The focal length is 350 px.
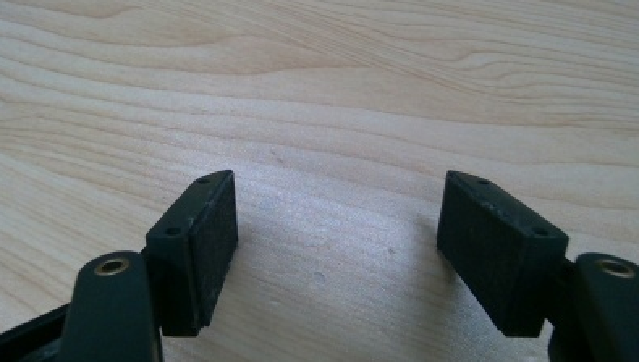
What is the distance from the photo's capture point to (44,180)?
0.388 feet

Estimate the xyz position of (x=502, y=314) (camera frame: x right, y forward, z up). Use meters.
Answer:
(0.037, 0.072, -0.027)

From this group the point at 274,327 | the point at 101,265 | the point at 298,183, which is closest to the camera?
the point at 101,265

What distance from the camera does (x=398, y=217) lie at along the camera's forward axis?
0.115 meters

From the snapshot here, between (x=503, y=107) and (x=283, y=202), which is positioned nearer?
(x=283, y=202)

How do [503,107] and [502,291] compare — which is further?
[503,107]

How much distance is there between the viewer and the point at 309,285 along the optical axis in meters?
0.103

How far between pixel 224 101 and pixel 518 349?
0.126m

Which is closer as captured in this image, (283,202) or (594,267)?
(594,267)

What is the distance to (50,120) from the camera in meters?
0.130

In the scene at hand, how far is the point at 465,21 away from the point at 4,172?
19.4 centimetres

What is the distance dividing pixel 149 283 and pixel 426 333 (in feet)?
0.244

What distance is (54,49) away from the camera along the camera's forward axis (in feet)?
0.485

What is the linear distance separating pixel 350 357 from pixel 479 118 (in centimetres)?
9.7

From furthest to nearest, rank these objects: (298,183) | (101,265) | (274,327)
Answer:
(298,183) > (274,327) > (101,265)

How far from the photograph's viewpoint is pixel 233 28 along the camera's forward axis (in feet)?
0.513

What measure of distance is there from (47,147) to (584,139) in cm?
19.7

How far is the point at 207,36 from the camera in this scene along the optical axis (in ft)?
0.503

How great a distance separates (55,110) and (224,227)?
0.101 metres

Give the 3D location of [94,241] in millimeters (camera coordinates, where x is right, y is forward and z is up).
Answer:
(-71, 108, -19)

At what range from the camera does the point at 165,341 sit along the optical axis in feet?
0.297

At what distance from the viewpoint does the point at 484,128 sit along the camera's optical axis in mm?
133

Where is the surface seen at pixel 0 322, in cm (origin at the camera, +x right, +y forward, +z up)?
(-9.0, 9.6, -4.0)
